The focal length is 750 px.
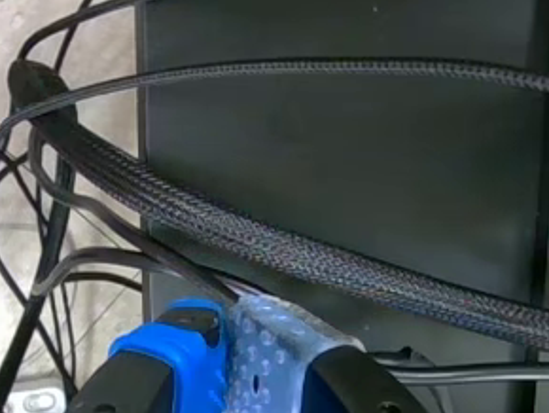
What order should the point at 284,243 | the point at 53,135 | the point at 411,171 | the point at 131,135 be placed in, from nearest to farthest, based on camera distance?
the point at 284,243 → the point at 53,135 → the point at 411,171 → the point at 131,135

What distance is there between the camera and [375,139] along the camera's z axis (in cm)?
30.4

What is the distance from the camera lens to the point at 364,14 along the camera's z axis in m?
0.30

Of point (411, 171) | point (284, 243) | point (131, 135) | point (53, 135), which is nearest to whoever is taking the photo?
point (284, 243)

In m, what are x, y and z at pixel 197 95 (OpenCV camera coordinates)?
(-0.029, -0.041, 0.285)

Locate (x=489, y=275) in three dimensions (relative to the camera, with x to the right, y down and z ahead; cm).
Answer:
(8.8, 2.9, 32.2)

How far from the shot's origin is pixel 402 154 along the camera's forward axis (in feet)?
1.01

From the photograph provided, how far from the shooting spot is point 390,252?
31.1 cm

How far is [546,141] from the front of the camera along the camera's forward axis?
31.8cm

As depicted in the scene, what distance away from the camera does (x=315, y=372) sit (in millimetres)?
98

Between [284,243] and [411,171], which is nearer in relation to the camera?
[284,243]

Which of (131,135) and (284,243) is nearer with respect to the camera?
(284,243)

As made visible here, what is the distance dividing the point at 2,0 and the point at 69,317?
0.32 m

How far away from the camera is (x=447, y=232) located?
1.035ft

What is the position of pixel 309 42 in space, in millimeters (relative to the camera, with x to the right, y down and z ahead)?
(12, -61, 293)

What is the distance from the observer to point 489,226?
0.32m

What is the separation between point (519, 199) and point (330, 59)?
132 millimetres

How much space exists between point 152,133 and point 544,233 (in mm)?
163

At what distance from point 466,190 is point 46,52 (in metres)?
0.54

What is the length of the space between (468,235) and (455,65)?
0.12m

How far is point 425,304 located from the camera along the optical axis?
0.28 meters

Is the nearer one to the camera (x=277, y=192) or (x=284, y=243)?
(x=284, y=243)

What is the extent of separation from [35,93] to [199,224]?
0.10 m
